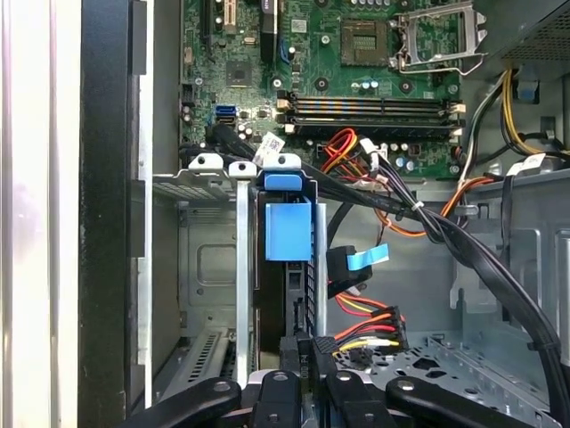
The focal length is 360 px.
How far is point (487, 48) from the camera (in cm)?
28.7
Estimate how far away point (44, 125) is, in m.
0.310
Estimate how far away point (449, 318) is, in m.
0.325
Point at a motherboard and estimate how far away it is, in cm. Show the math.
Location: (299, 70)
Opposite edges: (181, 89), (459, 89)
Size in the image = 459 - 181 = 278 px
True size ≈ 24.2 cm
Depth = focal length × true size / size in the image = 360 × 24.2 / 278 = 31.3 cm
